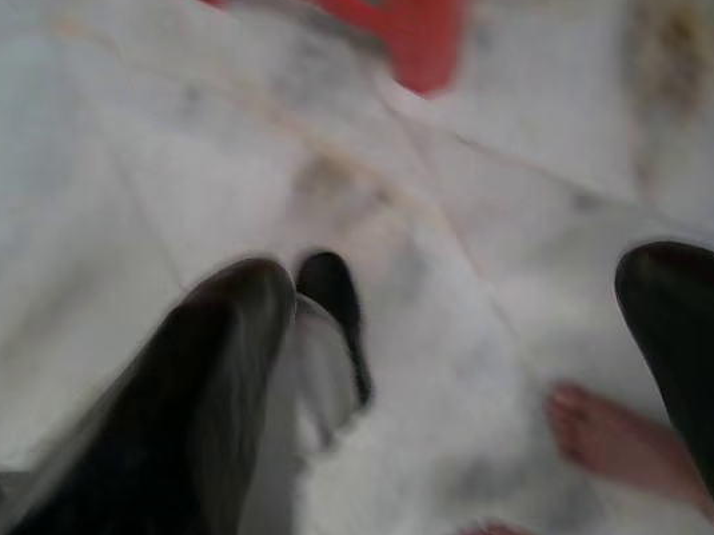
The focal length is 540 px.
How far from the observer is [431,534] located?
63.3cm

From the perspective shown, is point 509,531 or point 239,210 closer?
point 509,531

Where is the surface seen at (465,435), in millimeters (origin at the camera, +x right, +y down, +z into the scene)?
(127, 197, 631)

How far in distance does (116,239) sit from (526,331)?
503 mm

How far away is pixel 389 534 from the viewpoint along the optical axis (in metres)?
0.637

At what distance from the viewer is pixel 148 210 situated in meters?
0.659

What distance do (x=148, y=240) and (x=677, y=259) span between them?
0.651 meters

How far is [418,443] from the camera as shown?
637 mm

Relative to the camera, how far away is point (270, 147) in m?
0.643

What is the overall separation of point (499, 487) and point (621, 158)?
40.8cm

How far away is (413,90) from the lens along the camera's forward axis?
2.040ft

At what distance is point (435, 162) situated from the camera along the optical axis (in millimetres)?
626

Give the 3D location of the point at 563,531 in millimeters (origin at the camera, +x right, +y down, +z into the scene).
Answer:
(242, 309, 628)

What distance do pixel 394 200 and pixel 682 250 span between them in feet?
1.804

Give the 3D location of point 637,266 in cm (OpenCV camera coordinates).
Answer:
(4.8, 0.0, 9.1)

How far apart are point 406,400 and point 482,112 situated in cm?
34.8

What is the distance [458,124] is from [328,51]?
17.6cm

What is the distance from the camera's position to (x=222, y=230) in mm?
652

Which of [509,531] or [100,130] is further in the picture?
[100,130]

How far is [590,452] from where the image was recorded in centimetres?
60.0
